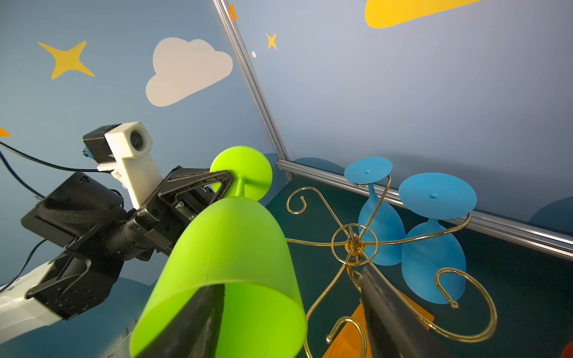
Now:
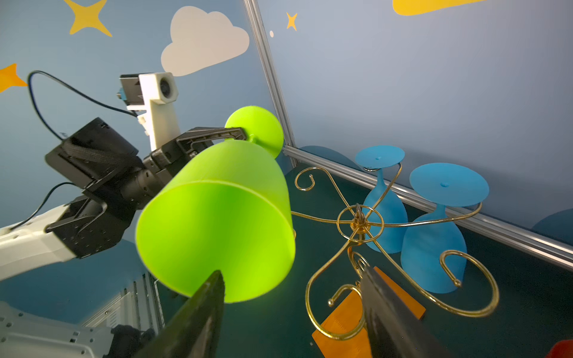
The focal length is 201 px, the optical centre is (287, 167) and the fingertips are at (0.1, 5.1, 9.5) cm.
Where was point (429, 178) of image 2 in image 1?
[418, 190]
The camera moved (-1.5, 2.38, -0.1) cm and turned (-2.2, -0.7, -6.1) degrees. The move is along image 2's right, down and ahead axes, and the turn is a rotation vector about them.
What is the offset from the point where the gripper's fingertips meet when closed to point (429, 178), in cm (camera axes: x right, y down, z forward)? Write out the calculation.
In image 1: (418, 190)
Lens distortion: small
Corrected for the turn = (418, 190) rotated by (2.2, 0.7, 6.1) degrees = (418, 196)
Parallax in y = 196 − 178 = 18 px
Pixels from centre = 196 − 167 = 29 px
Depth = (focal length × move down − pixels from centre × move ahead) ÷ parallax = (201 × 2.38 − 29 × (-0.1)) ÷ 18 = (478.38 − (-2.9)) ÷ 18 = 481.28 ÷ 18 = 26.7 cm
Right of the camera ≈ 18.9 cm
Down from the camera ≈ 1.3 cm
From the fingertips = (right, down, depth) − fingertips = (18.9, 1.3, 26.7) − (0.1, 5.1, 9.5) = (18.8, -3.8, 17.2) cm
Would closing now pinch that exact spot? no
